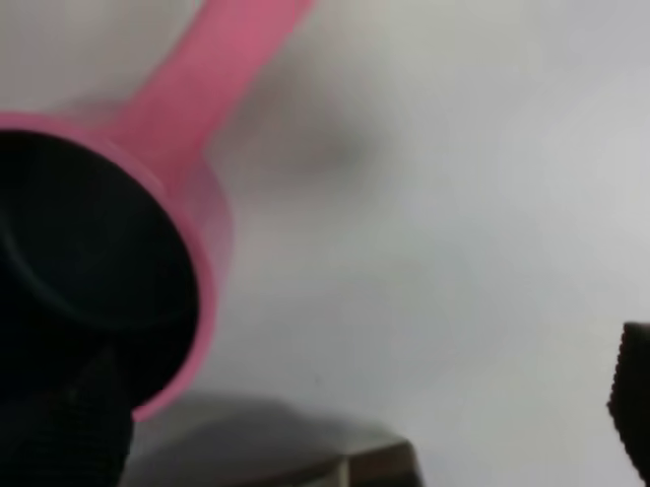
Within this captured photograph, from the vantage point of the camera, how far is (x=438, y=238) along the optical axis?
206mm

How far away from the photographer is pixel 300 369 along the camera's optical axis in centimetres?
21.9

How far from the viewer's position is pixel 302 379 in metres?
0.22

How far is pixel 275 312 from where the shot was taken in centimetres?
21.4

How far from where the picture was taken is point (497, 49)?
0.19 meters

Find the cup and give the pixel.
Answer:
(167, 218)

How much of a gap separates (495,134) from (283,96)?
6.8cm

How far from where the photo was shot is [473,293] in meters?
0.21

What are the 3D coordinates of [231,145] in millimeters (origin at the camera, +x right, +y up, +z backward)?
(-31, 31, -198)

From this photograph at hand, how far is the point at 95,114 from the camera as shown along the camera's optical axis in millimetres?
195

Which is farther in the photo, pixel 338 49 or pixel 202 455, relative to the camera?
pixel 202 455

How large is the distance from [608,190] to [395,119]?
0.241 feet

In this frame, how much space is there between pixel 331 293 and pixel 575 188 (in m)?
0.09

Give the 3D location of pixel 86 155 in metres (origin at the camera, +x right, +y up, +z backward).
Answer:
(-0.076, 0.028, -0.196)

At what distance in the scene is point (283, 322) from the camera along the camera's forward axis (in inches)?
8.44

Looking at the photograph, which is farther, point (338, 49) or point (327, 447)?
point (327, 447)
